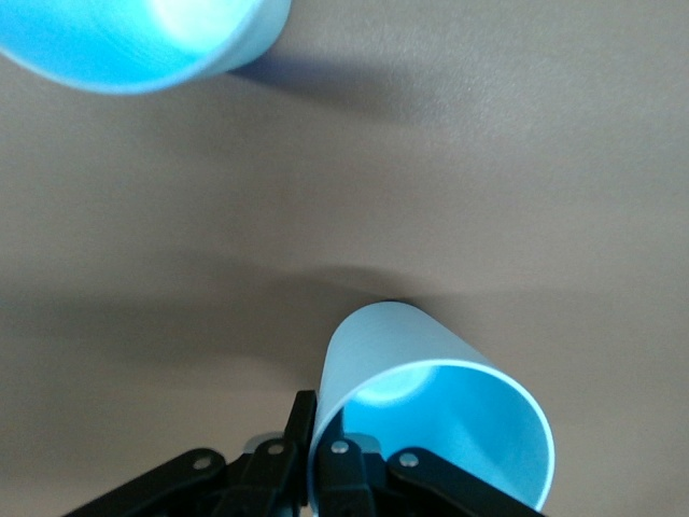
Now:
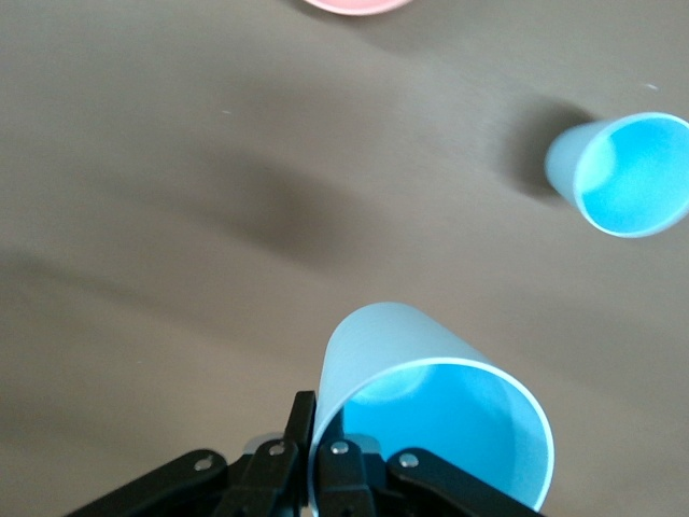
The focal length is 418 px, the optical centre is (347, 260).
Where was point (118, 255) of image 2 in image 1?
out of view
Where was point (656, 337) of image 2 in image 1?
[541, 301]
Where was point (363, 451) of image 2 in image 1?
on the gripper
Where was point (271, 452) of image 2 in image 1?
on the gripper
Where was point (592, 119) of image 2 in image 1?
out of view
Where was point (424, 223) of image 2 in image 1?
[23, 223]
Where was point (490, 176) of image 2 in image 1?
[76, 94]
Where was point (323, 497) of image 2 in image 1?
on the gripper
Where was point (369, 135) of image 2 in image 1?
out of view
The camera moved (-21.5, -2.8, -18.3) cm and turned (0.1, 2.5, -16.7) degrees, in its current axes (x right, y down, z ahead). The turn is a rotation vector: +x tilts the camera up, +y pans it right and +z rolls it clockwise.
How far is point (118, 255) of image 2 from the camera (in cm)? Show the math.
Same point in image 1: out of view, so can't triangulate
Depth ≈ 40.0 cm
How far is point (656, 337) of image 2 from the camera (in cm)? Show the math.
Same point in image 1: (541, 301)
Lens distortion: small
Without the rotation = (541, 301) rotated by (-0.1, -2.5, 16.7) degrees = (500, 351)
Disparity in x = 500 − 656 = -156 px
Pixels from centre = 500 − 347 = 153 px
Depth = (focal length × move right − pixels from centre × move ahead) / disparity = (418 × (-21.5) − 153 × (-18.3)) / (-156) = (-8987 − (-2799.9)) / (-156) = -6187.1 / (-156) = 39.7 cm
